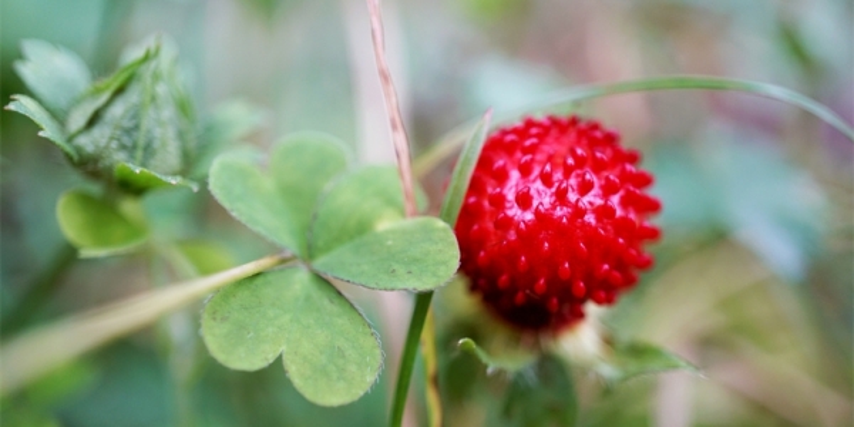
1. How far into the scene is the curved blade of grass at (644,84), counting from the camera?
Looks like 79mm.
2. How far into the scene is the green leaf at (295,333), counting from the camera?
Looks like 63mm.
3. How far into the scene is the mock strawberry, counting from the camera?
Looks like 66mm.
